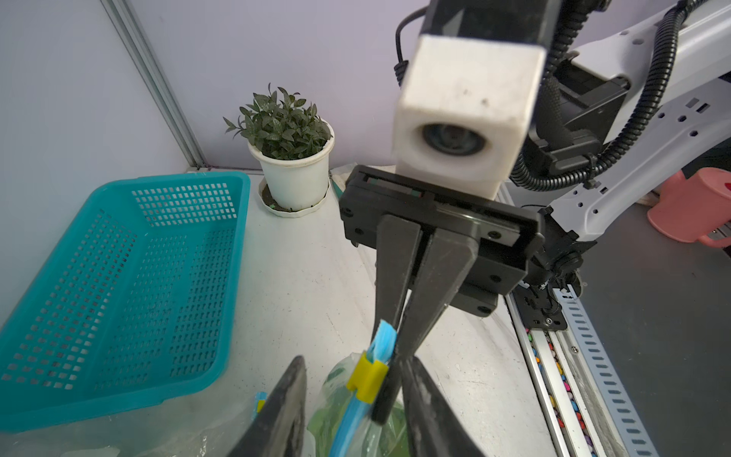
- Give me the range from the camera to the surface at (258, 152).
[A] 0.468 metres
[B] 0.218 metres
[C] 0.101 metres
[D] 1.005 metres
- A
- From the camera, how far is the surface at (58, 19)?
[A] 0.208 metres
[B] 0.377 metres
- B
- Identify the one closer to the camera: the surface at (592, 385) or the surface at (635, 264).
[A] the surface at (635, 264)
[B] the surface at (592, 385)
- B
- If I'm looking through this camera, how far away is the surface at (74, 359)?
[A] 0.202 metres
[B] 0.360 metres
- B
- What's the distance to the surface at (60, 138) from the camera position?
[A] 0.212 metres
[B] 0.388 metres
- B
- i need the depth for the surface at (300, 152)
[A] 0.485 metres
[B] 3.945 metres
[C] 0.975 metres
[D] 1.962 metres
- A
